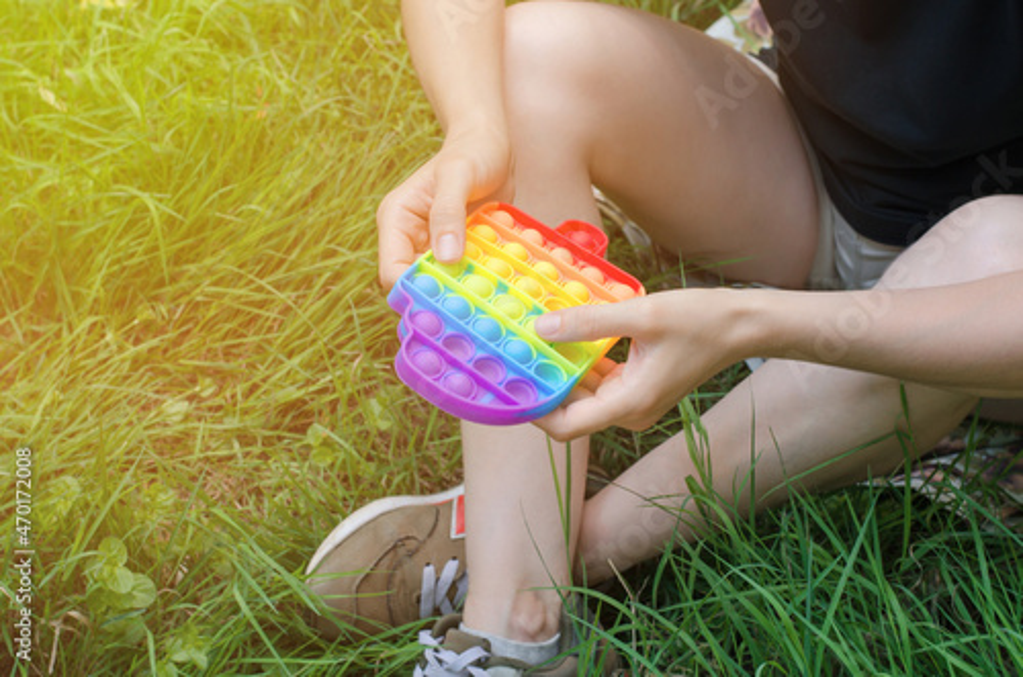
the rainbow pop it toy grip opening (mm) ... 113
